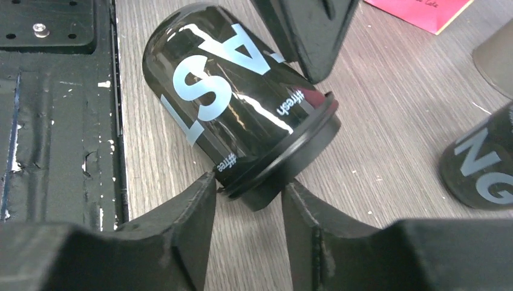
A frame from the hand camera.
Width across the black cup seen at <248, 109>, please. I'd estimate 2.5 inches.
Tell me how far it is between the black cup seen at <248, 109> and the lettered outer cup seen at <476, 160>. I get 7.5 inches.
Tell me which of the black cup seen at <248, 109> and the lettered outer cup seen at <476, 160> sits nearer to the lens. The black cup, by the look of it.
